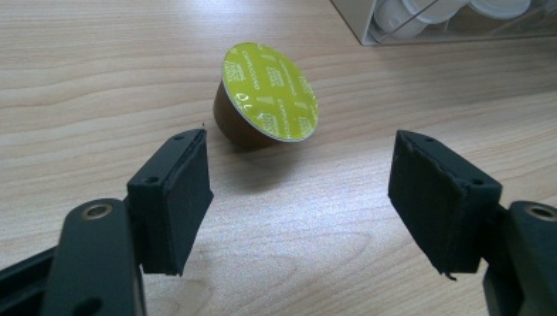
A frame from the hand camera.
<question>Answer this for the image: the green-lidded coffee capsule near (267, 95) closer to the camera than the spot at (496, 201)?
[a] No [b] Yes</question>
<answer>[a]</answer>
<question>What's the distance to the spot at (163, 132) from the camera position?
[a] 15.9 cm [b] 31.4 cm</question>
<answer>[a]</answer>
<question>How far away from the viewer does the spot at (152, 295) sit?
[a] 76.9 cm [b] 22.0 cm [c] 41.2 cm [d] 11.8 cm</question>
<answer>[d]</answer>
